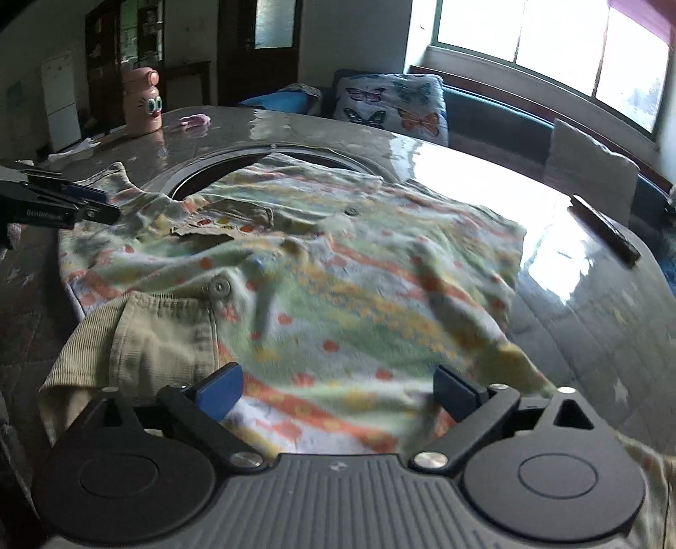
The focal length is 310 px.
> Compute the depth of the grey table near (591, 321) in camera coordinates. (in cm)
The depth of the grey table near (591, 321) is 21.4 cm.
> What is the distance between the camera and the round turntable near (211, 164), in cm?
The depth of the round turntable near (211, 164) is 37.6 cm.
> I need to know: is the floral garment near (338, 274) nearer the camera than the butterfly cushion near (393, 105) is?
Yes
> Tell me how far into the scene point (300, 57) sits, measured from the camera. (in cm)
Relative to the camera, point (300, 57) sits at a depth of 177.4 cm.
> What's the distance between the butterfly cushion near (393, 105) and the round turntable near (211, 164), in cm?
The butterfly cushion near (393, 105) and the round turntable near (211, 164) sit about 139.9 cm from each other.
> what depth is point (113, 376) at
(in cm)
Relative to the camera, point (113, 376) sits at a depth of 12.7 cm.
